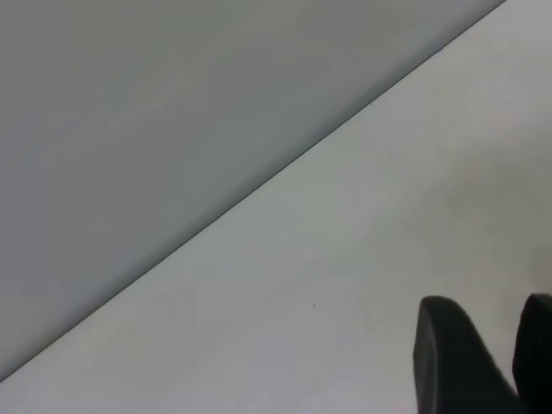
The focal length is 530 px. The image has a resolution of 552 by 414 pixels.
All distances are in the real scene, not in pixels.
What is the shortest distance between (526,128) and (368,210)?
0.164 metres

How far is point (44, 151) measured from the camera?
379 mm

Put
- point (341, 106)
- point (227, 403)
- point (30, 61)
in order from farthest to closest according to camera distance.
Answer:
point (341, 106), point (227, 403), point (30, 61)

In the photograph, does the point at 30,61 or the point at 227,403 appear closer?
the point at 30,61

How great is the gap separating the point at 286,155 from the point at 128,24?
226mm

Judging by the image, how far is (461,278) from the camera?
16.71 inches

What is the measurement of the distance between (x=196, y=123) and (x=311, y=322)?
190 mm

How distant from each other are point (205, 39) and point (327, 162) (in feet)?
0.600

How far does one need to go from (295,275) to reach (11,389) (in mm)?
266

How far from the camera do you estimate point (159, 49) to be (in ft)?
1.252

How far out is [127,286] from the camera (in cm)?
52.0

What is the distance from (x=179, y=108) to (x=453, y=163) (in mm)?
251

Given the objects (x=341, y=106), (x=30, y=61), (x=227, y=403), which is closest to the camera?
(x=30, y=61)

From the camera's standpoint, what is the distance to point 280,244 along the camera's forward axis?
48.7cm

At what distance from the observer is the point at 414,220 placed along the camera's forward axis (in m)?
0.466

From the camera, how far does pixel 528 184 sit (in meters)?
0.459

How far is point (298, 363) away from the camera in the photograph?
0.419m

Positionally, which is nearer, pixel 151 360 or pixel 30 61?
pixel 30 61

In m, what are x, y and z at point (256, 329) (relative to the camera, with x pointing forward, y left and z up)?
(0.446, 0.016, -0.103)

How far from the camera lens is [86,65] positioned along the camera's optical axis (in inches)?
14.08

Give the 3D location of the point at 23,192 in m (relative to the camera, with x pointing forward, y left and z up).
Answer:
(0.390, 0.181, 0.010)

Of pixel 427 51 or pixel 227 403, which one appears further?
pixel 427 51

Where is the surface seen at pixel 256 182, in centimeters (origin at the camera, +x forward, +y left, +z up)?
(54.0, 2.0, 2.5)
